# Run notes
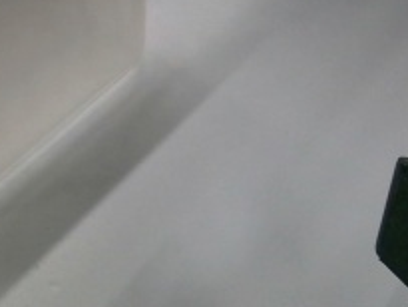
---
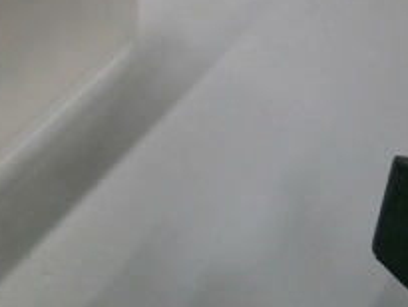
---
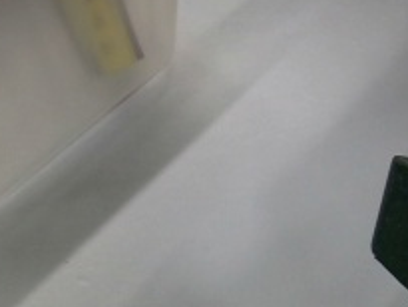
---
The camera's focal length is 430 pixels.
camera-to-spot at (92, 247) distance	15.2 cm.
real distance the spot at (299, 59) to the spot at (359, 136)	5.0 cm.
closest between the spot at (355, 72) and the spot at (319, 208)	The spot at (319, 208).
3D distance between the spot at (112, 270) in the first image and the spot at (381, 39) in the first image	16.3 cm.
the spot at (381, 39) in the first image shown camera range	21.8 cm.
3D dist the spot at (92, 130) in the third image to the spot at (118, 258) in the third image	6.2 cm.
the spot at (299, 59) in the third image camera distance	21.2 cm.
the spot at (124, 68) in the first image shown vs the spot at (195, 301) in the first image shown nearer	The spot at (195, 301) in the first image shown.
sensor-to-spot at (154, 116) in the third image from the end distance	18.8 cm.
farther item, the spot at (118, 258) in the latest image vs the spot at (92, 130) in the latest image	The spot at (92, 130) in the latest image.
